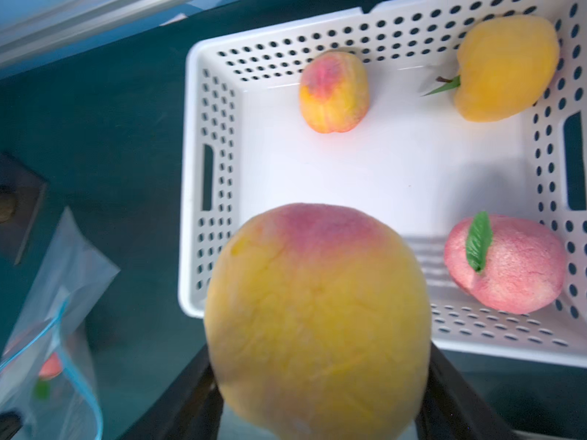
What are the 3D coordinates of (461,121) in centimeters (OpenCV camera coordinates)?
(17.4, -9.5, 23.9)

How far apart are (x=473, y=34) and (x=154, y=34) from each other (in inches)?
16.74

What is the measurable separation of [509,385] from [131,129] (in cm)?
55.6

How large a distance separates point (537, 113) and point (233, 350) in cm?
29.3

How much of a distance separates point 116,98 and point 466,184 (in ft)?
1.653

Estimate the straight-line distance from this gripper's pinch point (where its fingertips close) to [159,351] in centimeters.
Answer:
35.2

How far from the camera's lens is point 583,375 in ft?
0.699

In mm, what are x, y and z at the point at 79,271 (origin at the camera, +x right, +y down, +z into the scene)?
(-337, 75, 419)

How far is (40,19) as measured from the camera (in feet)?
1.225

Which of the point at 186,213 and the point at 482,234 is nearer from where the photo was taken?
the point at 482,234

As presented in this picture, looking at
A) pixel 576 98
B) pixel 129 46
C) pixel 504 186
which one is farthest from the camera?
pixel 129 46

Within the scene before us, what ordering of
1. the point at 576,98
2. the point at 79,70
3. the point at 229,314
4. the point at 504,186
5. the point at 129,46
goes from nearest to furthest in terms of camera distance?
1. the point at 229,314
2. the point at 576,98
3. the point at 504,186
4. the point at 129,46
5. the point at 79,70

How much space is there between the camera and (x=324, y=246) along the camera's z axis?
0.064 m

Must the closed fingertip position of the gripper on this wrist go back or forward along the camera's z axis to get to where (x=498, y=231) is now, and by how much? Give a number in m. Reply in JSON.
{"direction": "forward", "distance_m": 0.088}

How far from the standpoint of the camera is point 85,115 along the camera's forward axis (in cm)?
42.3

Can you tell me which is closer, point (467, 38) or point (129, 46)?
point (467, 38)

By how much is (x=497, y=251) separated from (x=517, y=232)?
0.021 metres

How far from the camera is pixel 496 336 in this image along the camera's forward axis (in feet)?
0.588

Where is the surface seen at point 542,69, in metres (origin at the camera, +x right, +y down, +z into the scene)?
(0.188, -0.106, 0.168)

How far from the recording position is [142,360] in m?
0.375

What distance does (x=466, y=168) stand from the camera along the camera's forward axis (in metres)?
0.238

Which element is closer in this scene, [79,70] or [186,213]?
[186,213]

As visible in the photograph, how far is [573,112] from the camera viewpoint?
0.534 feet

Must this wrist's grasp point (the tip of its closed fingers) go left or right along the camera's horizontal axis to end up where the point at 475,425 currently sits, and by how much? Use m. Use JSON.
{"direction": "right", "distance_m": 0.030}

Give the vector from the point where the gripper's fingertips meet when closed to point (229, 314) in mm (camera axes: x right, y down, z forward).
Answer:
(-24, -23, -31)

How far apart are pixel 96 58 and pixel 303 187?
16.43 inches

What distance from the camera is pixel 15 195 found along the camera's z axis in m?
0.474
